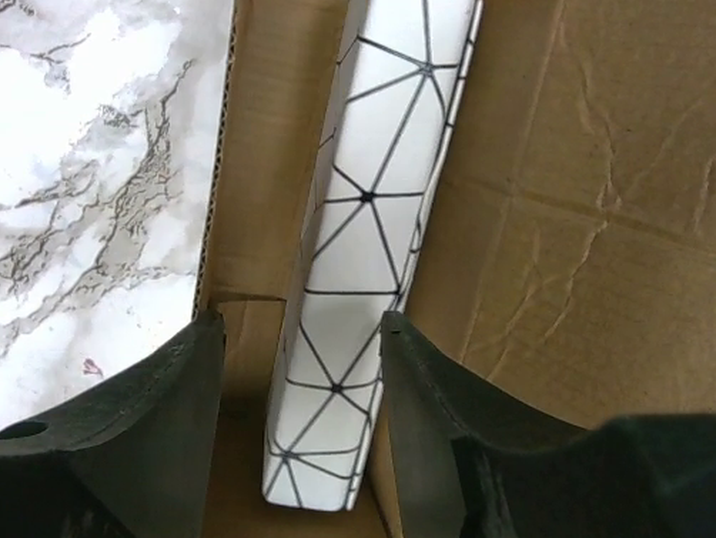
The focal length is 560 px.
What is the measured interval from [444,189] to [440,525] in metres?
0.11

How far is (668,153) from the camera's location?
0.12m

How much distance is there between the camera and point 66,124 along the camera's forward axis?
0.19 meters

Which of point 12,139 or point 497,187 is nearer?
point 497,187

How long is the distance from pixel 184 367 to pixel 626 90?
0.367 feet

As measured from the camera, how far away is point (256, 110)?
193mm

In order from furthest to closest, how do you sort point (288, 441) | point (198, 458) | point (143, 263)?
point (143, 263) > point (288, 441) > point (198, 458)

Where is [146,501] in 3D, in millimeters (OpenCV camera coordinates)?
(-32, 35, 83)

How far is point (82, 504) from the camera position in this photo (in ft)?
0.20

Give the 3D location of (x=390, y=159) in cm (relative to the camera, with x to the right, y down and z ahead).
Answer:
(0.8, -2.9, 14.9)

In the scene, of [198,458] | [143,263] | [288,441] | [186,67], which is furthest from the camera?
[143,263]

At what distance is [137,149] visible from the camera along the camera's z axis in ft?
0.65

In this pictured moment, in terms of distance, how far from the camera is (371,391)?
0.552 ft

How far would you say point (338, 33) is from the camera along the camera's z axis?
0.19 meters

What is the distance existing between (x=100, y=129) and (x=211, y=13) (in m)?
0.06

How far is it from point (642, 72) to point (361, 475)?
5.86 inches

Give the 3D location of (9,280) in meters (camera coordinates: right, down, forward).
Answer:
(-0.135, 0.004, 0.207)

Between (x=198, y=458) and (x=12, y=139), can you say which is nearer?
(x=198, y=458)

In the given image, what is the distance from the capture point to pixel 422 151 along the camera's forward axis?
0.15 m

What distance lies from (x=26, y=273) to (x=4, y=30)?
8.8cm

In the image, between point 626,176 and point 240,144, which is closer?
point 626,176

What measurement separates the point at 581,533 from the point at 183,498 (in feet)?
0.27

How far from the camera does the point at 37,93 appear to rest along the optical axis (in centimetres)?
18.8
